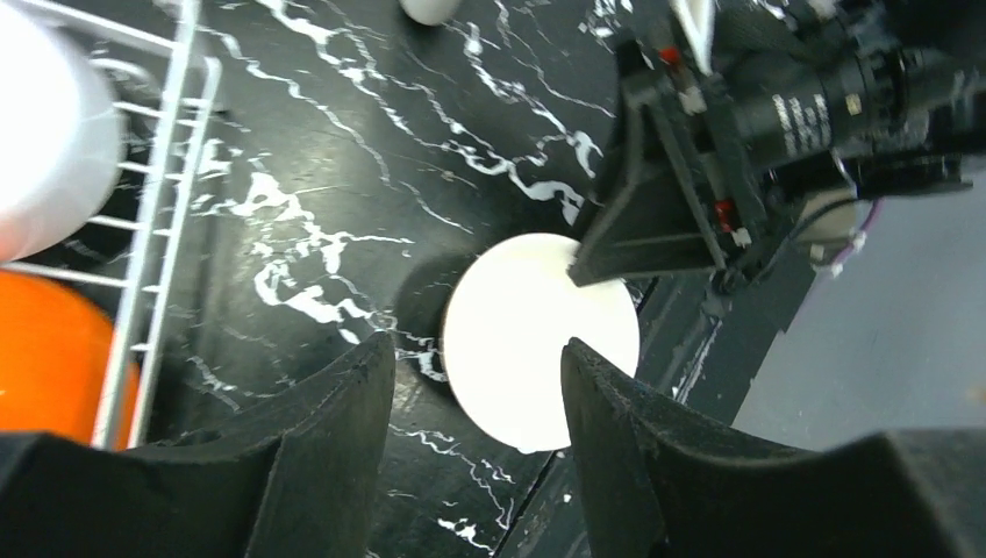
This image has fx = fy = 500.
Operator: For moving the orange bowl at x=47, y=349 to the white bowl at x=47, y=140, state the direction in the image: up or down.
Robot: up
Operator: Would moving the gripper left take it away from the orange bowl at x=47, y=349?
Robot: No.
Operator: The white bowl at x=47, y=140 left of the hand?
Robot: Yes.
